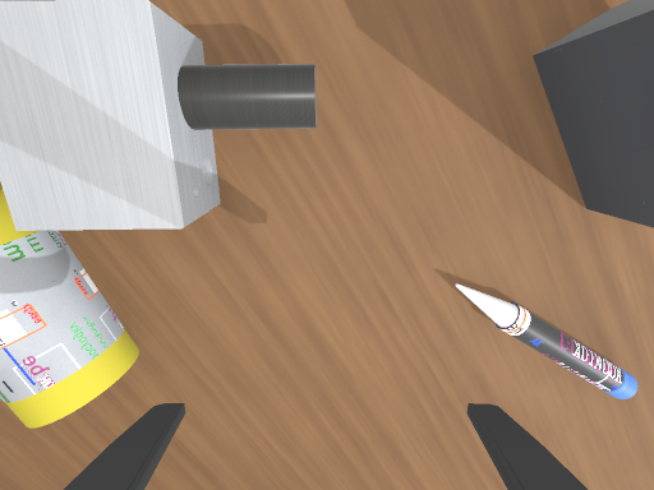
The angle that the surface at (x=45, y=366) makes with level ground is 32°.
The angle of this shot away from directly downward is 18°.
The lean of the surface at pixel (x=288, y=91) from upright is 85°.
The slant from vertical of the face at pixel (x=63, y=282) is 8°.
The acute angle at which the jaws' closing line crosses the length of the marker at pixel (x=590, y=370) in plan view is 32°.
